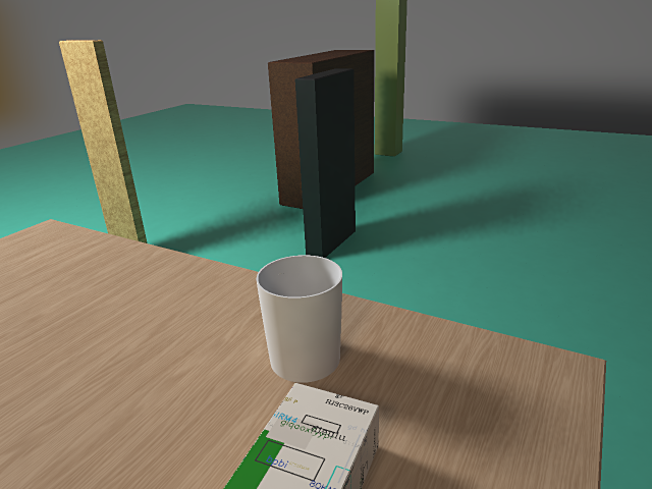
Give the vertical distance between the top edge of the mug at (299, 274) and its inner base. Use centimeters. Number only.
9.4
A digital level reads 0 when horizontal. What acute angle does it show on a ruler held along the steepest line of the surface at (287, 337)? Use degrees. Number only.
87
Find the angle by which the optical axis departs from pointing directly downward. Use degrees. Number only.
64
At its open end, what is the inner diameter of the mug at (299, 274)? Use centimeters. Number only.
7.9
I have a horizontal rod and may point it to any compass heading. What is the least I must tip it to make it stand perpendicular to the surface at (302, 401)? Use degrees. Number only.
90
